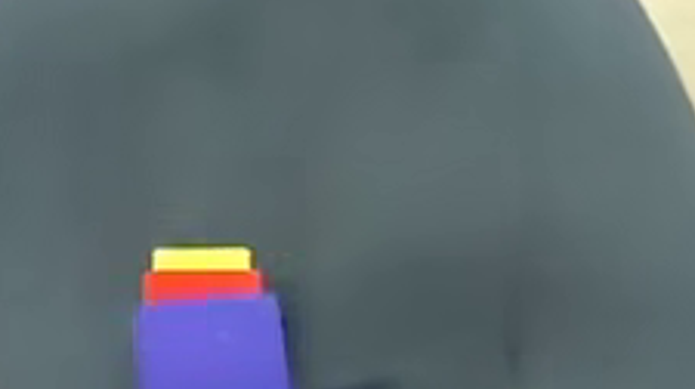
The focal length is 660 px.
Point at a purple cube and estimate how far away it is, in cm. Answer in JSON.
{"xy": [205, 353], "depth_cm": 15.8}
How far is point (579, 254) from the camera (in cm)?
30.6
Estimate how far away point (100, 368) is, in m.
0.27
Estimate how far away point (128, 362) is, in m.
0.27
